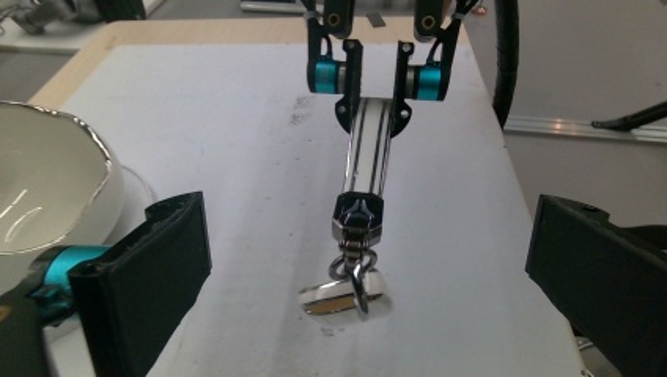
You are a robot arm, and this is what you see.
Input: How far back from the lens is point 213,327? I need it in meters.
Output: Approximately 0.239 m
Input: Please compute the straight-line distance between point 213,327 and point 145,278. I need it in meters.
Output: Approximately 0.201 m
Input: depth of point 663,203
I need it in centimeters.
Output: Approximately 101.2 cm
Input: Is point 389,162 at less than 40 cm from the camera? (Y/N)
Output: Y
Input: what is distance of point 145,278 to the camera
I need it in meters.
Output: Approximately 0.062 m
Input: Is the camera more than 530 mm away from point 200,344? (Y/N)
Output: N
